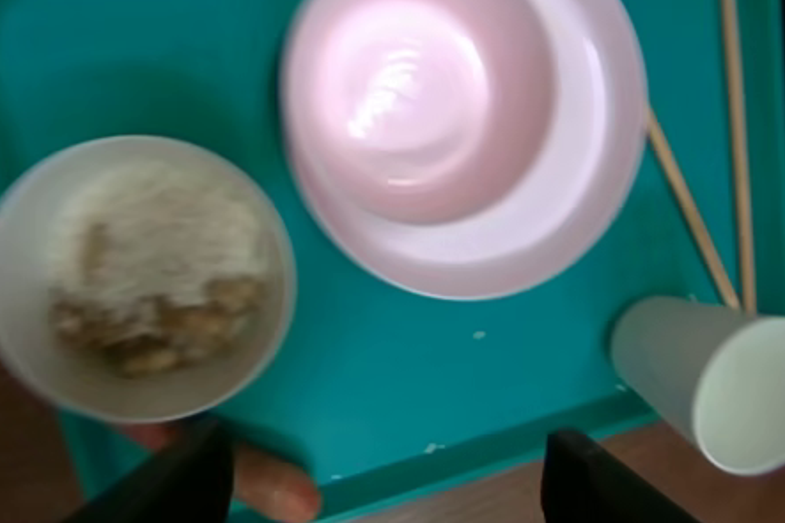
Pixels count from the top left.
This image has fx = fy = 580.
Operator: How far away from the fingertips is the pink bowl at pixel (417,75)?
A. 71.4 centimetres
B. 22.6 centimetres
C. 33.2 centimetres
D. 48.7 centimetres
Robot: B. 22.6 centimetres
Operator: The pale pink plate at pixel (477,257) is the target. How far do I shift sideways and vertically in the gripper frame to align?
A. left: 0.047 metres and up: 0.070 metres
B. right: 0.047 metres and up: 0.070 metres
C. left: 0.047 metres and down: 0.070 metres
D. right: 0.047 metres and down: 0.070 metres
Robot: D. right: 0.047 metres and down: 0.070 metres
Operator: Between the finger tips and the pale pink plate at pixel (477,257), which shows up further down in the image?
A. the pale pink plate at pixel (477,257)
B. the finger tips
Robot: B. the finger tips
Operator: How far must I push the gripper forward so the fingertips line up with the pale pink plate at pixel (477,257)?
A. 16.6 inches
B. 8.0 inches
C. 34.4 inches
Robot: B. 8.0 inches
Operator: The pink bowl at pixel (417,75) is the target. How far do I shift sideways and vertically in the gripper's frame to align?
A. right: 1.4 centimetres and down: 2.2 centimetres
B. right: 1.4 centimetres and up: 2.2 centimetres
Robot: B. right: 1.4 centimetres and up: 2.2 centimetres
